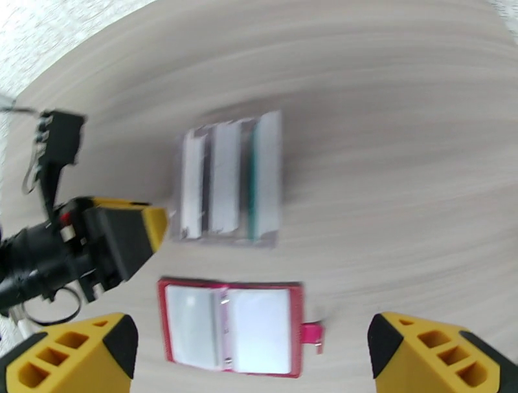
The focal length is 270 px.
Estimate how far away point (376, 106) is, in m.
0.25
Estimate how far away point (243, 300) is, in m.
0.26
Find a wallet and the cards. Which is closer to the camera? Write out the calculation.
Wallet: pixel (259, 329), depth ≈ 25.3 cm
Cards: pixel (226, 187), depth ≈ 20.5 cm
Depths: 20.5 < 25.3
Closer to the camera: cards
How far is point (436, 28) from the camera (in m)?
0.23
